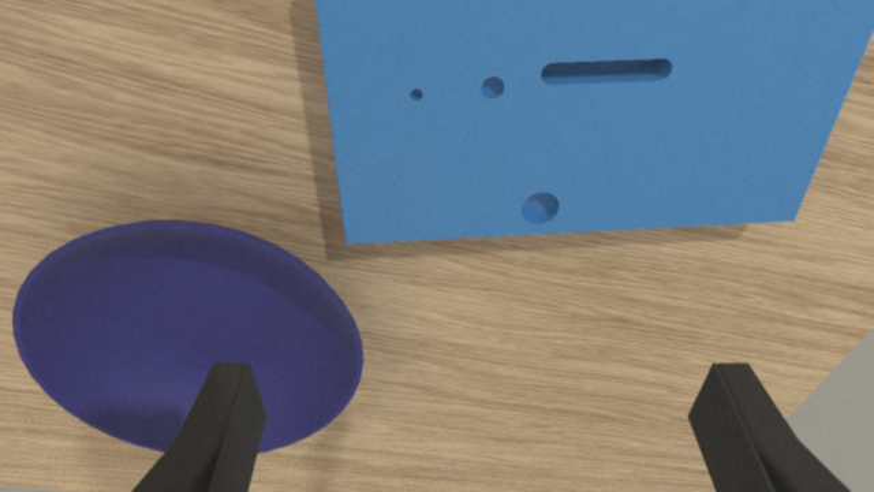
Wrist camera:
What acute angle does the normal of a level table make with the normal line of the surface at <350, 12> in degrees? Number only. 0
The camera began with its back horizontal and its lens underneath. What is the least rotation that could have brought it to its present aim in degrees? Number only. 37
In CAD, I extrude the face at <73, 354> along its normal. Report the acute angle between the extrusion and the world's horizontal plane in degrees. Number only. 40
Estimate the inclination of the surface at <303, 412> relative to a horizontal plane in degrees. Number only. 55
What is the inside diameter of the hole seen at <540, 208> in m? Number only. 0.02
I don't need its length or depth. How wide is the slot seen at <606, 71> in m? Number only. 0.01
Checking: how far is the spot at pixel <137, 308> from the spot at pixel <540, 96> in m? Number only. 0.23
